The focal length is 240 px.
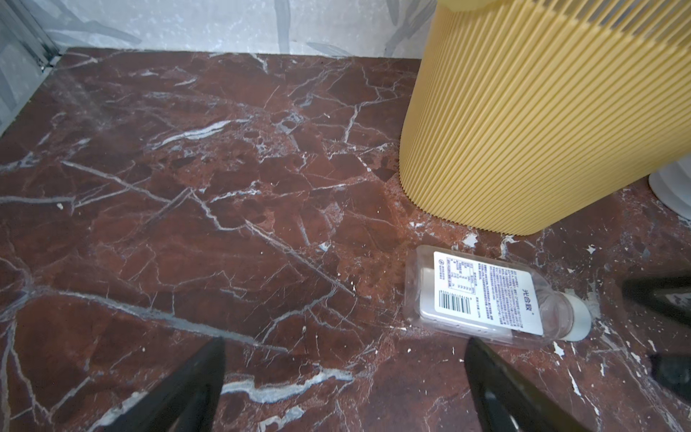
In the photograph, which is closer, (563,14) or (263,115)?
(563,14)

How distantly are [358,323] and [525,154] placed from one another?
19.0 centimetres

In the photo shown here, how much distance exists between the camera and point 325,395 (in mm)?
200

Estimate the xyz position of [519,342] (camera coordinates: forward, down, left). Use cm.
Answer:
(20.7, 10.2, -15.0)

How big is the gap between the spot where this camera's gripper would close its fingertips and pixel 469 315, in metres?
0.153

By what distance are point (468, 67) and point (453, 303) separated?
167 mm

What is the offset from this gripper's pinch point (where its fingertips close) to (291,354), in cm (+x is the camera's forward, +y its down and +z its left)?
(11.7, 6.3, 4.5)

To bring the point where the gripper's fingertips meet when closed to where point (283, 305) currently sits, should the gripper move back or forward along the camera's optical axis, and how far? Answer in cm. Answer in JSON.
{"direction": "forward", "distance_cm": 13.6}

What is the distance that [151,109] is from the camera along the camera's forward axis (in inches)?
13.22

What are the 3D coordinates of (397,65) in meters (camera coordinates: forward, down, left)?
(0.458, -0.263, -0.101)

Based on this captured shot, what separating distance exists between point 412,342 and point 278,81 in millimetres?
396

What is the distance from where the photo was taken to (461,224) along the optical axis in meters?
0.293

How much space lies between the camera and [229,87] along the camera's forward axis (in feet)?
1.235

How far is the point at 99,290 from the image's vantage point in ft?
0.720

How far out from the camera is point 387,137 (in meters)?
0.357

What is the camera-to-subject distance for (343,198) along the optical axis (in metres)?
0.296

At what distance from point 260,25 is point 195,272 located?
1.345 feet

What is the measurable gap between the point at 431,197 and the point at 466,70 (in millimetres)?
123

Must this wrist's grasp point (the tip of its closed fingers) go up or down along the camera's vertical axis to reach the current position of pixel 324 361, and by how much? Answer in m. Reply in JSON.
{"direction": "down", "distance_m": 0.068}

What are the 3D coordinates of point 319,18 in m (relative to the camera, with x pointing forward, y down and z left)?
(0.429, -0.325, 0.044)

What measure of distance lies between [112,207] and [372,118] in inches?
13.43

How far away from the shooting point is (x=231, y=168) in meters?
0.301

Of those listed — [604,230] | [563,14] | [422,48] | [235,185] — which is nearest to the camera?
[563,14]

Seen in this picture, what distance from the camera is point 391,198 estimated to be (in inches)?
11.95

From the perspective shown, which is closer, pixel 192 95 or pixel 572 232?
pixel 572 232

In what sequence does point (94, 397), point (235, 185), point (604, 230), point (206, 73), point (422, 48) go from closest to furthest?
1. point (94, 397)
2. point (235, 185)
3. point (604, 230)
4. point (206, 73)
5. point (422, 48)

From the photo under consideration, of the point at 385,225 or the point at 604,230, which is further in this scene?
the point at 604,230
